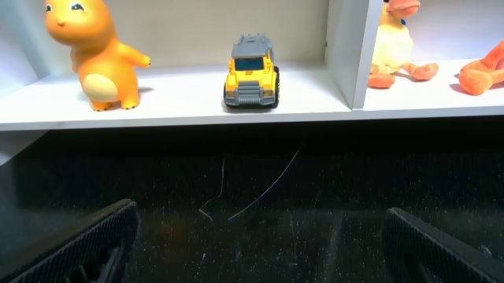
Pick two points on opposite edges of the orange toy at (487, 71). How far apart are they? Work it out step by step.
True span ≈ 3.0 cm
Endpoints: (480, 59), (495, 82)
Apparent span = √((495 - 480)² + (82 - 59)²) = 27 px
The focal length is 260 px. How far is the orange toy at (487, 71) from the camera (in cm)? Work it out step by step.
Depth = focal length × true span / apparent span = 260 × 3.0 / 27 = 28.9 cm
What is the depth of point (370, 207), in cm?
28.5
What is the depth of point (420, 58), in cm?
40.7
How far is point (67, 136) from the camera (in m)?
0.467
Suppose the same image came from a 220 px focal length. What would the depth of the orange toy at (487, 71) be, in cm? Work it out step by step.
Depth = focal length × true span / apparent span = 220 × 3.0 / 27 = 24.4 cm
